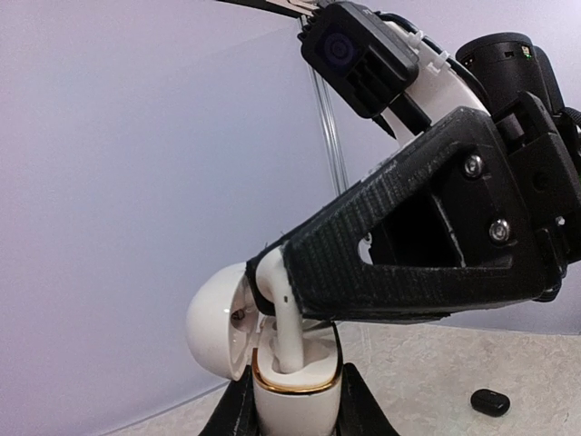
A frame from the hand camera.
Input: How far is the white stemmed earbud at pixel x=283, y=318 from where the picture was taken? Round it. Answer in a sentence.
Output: The z-distance from the camera to the white stemmed earbud at pixel x=283, y=318 is 7 centimetres.
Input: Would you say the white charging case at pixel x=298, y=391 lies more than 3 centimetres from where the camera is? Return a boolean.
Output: true
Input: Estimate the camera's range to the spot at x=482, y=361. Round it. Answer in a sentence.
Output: Seen from the camera, the spot at x=482, y=361 lies at a depth of 49 centimetres.
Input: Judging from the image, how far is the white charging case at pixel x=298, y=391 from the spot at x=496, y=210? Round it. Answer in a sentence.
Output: The distance from the white charging case at pixel x=298, y=391 to the spot at x=496, y=210 is 7 centimetres.
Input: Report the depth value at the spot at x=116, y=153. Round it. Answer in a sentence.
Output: The spot at x=116, y=153 has a depth from the camera of 55 centimetres.
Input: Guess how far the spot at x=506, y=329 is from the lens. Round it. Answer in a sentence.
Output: The estimated depth of the spot at x=506, y=329 from the camera is 62 centimetres.
